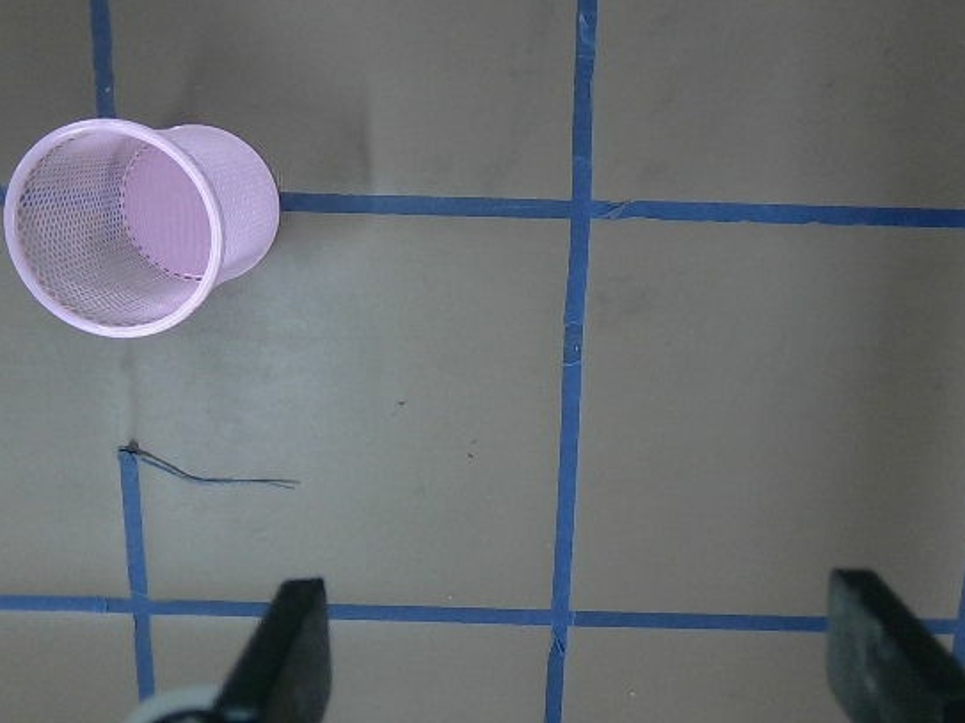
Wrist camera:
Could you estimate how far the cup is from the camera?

0.430 m.

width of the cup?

0.119 m.

